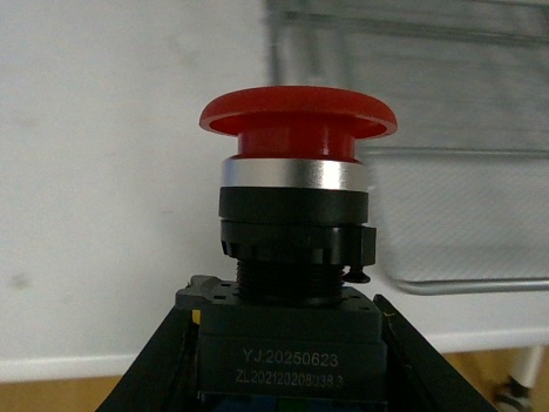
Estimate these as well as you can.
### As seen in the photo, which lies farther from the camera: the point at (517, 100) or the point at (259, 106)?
My answer is the point at (517, 100).

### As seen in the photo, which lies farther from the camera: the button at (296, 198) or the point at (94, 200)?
My answer is the point at (94, 200).

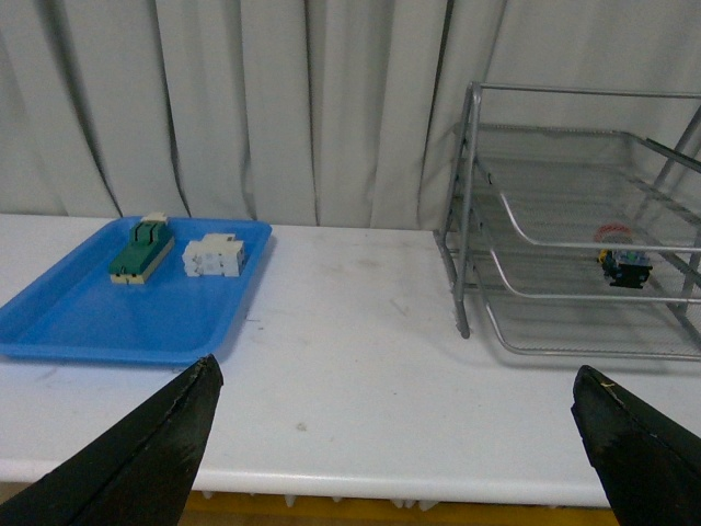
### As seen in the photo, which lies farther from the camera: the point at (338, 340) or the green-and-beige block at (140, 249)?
My answer is the green-and-beige block at (140, 249).

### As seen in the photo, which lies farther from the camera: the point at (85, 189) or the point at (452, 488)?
My answer is the point at (85, 189).

